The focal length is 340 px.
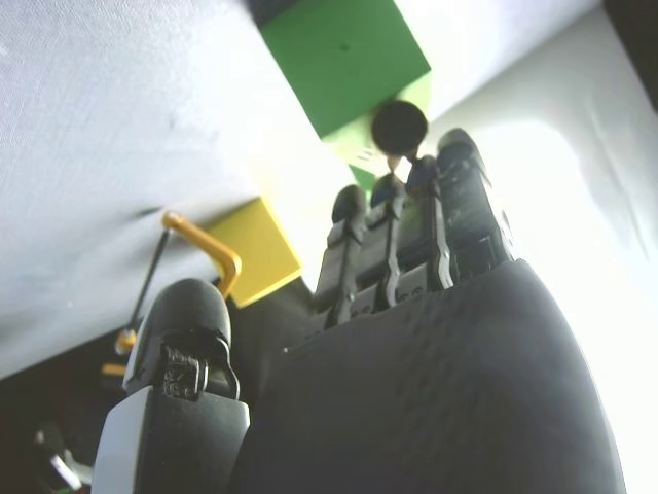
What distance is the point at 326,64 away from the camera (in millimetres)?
152

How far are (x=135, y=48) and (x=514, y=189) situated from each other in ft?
1.96

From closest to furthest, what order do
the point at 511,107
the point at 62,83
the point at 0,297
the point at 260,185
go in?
the point at 62,83 < the point at 0,297 < the point at 260,185 < the point at 511,107

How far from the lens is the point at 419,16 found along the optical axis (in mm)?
243

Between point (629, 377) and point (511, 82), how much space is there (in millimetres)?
586

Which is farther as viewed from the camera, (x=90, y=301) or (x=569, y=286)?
(x=569, y=286)

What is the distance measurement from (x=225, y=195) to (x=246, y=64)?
0.623 feet

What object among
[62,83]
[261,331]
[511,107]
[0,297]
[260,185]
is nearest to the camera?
[62,83]

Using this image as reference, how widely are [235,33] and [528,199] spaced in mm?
571

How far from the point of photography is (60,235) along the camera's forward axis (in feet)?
0.79

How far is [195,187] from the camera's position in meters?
0.29

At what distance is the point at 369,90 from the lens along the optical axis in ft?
0.50

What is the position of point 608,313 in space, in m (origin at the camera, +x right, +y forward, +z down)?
(0.468, 0.615, 0.092)

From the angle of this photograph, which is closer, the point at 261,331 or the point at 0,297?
the point at 0,297

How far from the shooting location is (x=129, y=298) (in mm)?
535

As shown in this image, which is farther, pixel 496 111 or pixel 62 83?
pixel 496 111

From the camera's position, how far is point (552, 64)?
52.1cm

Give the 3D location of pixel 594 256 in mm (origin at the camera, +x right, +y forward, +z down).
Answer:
(426, 592, -11)

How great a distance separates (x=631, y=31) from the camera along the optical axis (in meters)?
0.49

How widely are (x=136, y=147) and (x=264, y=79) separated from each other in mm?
86

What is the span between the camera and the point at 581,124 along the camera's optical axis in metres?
0.54

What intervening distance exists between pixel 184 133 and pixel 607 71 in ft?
2.00

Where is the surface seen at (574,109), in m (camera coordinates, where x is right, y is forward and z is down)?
(0.353, 0.533, -0.243)
